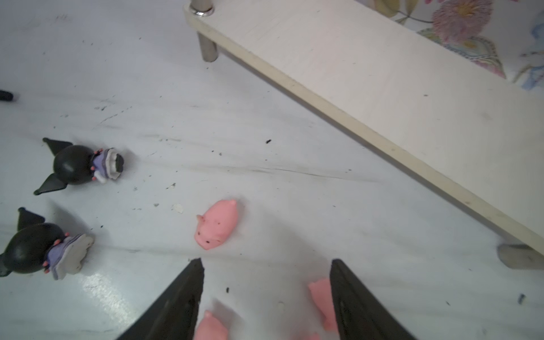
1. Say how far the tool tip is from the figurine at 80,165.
8.1 inches
